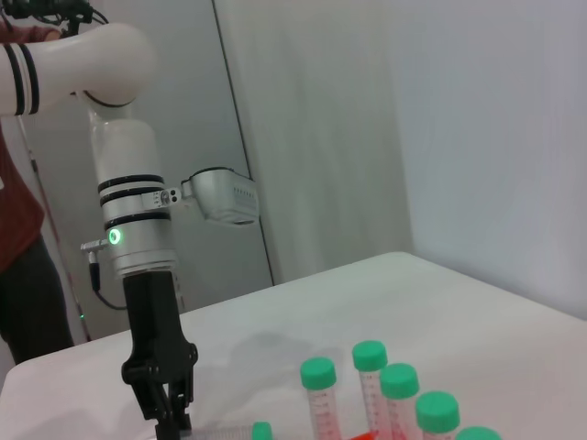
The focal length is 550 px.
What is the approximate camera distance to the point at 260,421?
50.9 cm

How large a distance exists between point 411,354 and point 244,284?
1.330 m

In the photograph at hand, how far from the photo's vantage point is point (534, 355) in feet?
1.782

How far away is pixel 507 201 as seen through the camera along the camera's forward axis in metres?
0.659

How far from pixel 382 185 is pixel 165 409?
81.9 cm

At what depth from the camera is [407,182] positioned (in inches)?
33.01

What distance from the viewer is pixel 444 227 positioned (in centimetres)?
78.5

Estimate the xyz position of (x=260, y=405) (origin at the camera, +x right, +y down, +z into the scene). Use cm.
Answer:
(-3.7, 17.6, 53.2)

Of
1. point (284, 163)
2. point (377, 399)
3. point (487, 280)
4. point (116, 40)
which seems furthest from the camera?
point (284, 163)

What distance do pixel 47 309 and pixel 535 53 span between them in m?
1.154

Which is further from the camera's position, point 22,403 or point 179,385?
point 22,403

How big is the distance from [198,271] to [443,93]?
125.8 cm

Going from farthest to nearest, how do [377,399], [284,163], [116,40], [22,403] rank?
[284,163] → [22,403] → [116,40] → [377,399]

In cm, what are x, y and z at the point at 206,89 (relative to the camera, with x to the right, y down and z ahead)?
(-28.5, -40.7, 171.1)

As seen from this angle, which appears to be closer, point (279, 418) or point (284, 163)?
point (279, 418)

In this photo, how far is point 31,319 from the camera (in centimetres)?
127.5

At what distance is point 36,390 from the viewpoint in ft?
2.093

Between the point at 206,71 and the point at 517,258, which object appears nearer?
the point at 517,258

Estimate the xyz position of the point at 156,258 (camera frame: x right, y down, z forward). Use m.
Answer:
(-0.117, 0.030, 0.454)

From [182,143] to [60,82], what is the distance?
131.7cm

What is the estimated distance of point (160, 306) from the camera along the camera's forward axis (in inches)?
17.91

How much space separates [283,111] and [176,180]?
449 millimetres

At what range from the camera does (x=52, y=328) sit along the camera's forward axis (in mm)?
1306
